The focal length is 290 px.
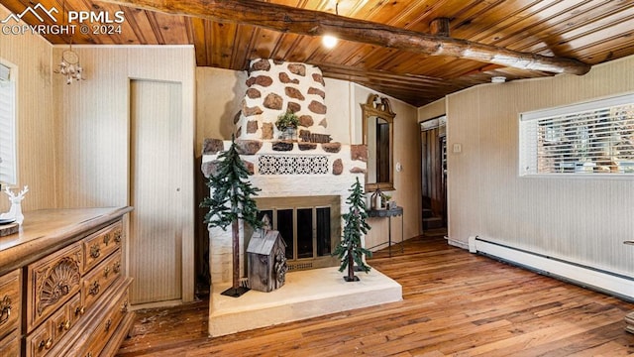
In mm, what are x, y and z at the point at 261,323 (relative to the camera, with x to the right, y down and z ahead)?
(-456, 1183, 2389)

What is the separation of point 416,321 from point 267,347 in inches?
48.3

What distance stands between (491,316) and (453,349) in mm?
699

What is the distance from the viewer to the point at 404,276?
11.4ft

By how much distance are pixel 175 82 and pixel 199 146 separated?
82 centimetres

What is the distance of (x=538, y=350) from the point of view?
6.71 ft

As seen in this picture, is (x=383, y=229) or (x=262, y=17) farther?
(x=383, y=229)

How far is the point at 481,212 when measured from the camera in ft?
14.3

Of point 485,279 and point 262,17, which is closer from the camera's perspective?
point 262,17

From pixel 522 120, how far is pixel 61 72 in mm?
4944

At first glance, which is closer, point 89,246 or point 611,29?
point 89,246

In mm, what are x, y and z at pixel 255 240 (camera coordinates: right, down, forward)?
(-596, 596, 2822)

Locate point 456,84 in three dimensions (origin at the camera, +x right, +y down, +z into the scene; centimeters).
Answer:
(203, -137, 428)

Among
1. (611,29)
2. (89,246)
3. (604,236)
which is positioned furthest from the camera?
(604,236)

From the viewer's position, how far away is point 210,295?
2.69 m

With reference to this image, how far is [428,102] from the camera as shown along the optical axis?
533cm

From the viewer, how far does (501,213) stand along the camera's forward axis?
4.09 m

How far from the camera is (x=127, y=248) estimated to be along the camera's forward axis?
232 cm

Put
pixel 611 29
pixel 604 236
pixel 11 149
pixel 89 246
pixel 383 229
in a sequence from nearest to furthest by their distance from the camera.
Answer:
pixel 89 246 → pixel 11 149 → pixel 611 29 → pixel 604 236 → pixel 383 229

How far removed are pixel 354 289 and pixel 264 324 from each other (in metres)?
0.86

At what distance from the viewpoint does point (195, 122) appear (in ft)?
10.5

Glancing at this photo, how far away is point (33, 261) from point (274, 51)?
2604mm

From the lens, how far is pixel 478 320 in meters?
2.45
